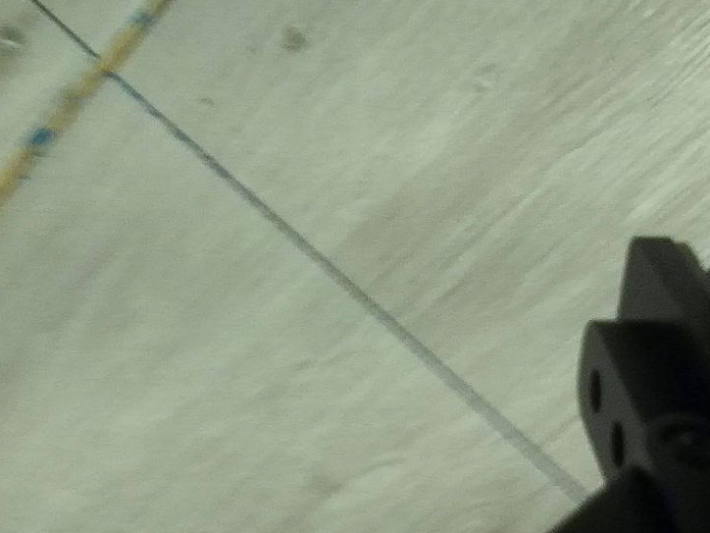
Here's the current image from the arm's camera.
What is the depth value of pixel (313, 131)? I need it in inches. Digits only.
14.3

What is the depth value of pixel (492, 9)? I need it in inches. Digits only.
13.8

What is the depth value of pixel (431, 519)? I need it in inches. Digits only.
16.0

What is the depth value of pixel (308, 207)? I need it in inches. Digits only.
14.6

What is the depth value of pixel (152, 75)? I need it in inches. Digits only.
14.2

